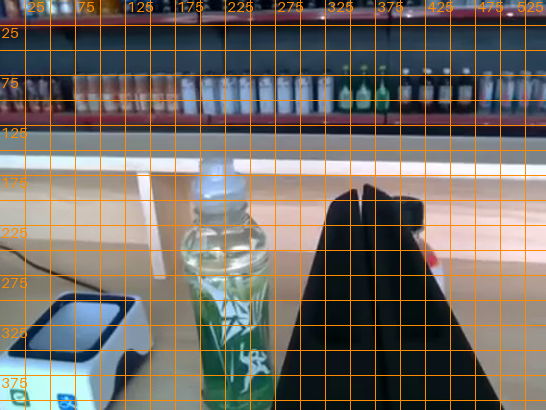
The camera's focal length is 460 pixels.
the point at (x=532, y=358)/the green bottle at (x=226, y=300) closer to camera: green bottle at (x=226, y=300)
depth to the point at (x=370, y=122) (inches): 79.8
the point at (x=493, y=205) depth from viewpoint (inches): 21.9
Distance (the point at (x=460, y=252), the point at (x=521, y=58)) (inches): 69.4
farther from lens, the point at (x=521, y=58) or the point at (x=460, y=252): point at (x=521, y=58)
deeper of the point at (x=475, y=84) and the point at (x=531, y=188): point at (x=475, y=84)
